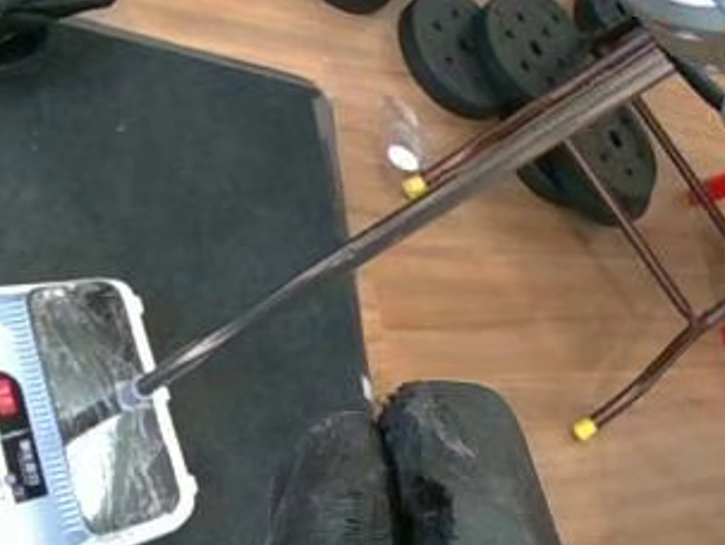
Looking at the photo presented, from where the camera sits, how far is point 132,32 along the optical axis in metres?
1.03

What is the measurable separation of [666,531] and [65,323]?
896 millimetres

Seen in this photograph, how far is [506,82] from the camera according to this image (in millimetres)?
1337

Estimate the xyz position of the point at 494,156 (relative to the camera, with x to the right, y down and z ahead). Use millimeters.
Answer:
(79, -69, 577)

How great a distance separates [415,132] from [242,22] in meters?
0.26

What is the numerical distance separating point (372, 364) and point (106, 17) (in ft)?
1.56

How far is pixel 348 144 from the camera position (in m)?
1.18

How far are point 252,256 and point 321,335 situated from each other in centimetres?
11.5

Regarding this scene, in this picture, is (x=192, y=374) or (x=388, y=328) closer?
(x=192, y=374)

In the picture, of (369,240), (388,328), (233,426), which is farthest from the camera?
(388,328)

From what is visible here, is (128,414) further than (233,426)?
No

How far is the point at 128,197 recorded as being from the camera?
957mm

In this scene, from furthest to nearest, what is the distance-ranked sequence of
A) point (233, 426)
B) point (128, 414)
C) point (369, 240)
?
point (233, 426) → point (128, 414) → point (369, 240)

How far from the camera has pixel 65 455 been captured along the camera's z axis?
2.531 ft

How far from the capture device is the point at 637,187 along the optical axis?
54.88 inches

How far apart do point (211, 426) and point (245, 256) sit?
19.1 centimetres

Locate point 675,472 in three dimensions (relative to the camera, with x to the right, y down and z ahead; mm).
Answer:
(446, 283, 1377)

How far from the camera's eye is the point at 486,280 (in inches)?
49.70

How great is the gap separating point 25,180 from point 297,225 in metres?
0.31

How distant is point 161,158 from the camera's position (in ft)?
3.27

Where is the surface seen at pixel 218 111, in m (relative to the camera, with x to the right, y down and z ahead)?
(-0.158, -0.180, 1.066)

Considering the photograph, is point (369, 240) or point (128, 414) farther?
point (128, 414)

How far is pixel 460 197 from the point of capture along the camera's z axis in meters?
0.59
